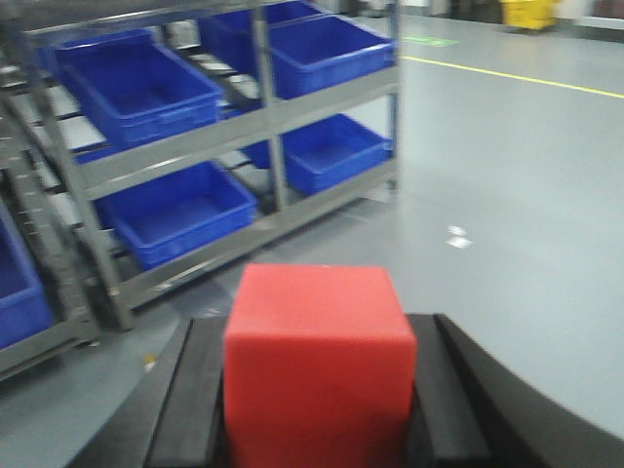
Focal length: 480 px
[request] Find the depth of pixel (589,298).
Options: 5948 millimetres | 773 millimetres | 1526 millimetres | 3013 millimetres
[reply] 1526 millimetres
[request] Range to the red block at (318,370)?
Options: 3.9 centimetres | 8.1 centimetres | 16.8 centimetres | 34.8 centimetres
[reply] 8.1 centimetres
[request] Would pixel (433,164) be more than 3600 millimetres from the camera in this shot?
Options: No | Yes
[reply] No
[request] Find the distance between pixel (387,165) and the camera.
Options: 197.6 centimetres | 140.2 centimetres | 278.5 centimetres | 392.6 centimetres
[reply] 197.6 centimetres
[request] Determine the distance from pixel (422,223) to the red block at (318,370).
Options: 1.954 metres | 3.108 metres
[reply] 1.954 metres
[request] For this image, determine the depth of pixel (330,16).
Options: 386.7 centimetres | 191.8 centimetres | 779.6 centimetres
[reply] 191.8 centimetres
